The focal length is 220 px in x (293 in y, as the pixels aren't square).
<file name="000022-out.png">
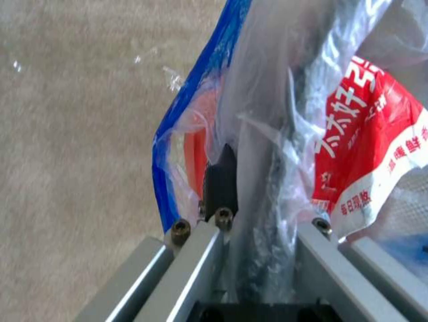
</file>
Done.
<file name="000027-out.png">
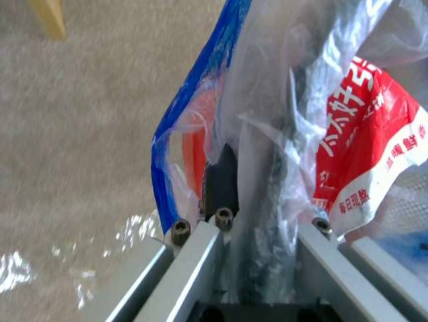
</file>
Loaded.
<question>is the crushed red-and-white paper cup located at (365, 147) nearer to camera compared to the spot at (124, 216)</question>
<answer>yes</answer>
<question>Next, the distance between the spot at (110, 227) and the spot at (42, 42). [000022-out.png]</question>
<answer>approx. 29.6 cm</answer>
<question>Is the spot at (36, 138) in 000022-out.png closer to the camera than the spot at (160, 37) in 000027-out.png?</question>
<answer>yes</answer>
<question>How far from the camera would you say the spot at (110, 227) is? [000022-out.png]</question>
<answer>approx. 45.0 cm</answer>
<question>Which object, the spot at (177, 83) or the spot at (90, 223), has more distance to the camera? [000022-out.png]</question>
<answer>the spot at (177, 83)</answer>
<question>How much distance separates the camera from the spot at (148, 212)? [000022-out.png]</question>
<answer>approx. 48.0 cm</answer>
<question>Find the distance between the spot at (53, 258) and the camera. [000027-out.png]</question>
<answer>approx. 41.2 cm</answer>
